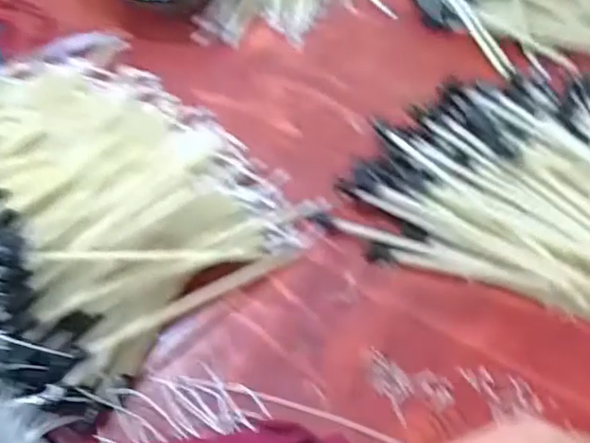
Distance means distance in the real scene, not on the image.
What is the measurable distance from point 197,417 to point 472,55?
0.423 meters

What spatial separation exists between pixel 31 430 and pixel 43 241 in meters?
0.132

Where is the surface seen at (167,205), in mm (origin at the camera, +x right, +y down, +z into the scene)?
(-98, -10, 497)

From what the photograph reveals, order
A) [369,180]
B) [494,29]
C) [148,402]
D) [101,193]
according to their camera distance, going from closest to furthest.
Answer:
1. [148,402]
2. [101,193]
3. [369,180]
4. [494,29]

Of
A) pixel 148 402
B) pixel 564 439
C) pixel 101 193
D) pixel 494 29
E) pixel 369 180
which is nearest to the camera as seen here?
pixel 564 439

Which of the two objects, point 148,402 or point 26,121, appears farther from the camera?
point 26,121

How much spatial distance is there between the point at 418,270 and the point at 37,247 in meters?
0.281

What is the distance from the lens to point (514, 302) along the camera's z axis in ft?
1.511

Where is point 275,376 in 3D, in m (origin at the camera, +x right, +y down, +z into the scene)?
(-0.014, 0.114, 0.442)

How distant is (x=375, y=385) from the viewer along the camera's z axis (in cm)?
43.0

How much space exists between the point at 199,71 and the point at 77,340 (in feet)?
1.044

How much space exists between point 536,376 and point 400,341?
0.101 m

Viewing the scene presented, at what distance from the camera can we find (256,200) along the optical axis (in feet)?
1.730

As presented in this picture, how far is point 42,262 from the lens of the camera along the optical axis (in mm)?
442

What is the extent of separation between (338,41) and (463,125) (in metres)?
0.193

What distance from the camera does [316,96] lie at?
613 millimetres

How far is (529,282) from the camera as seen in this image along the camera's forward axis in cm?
46.1

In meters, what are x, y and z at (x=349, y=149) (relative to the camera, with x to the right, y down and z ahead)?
(0.051, -0.064, 0.579)

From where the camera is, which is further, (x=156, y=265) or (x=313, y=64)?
(x=313, y=64)

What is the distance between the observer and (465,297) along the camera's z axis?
0.468m

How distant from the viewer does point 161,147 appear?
51.5 centimetres

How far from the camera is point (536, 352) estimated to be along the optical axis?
43.3 centimetres

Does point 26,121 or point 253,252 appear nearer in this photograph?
point 253,252
